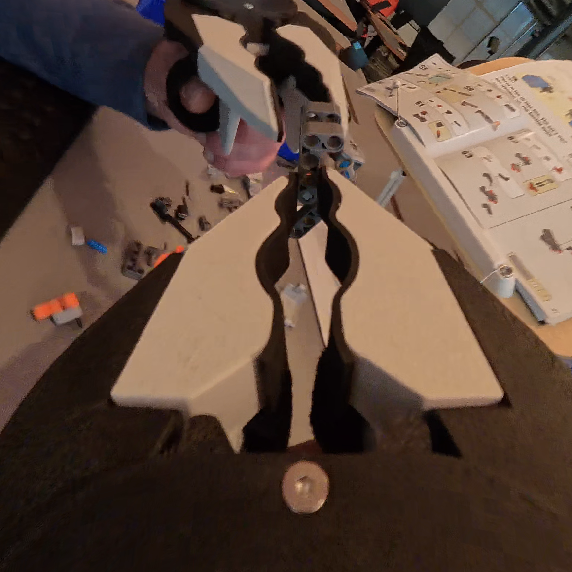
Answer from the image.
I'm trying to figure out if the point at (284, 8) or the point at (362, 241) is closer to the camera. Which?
The point at (362, 241)
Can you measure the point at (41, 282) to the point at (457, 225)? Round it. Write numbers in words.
Thirty-three centimetres
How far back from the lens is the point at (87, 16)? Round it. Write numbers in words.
Twenty-eight centimetres
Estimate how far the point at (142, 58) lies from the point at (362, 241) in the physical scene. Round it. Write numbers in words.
Twenty-seven centimetres
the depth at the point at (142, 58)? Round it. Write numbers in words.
Twenty-seven centimetres
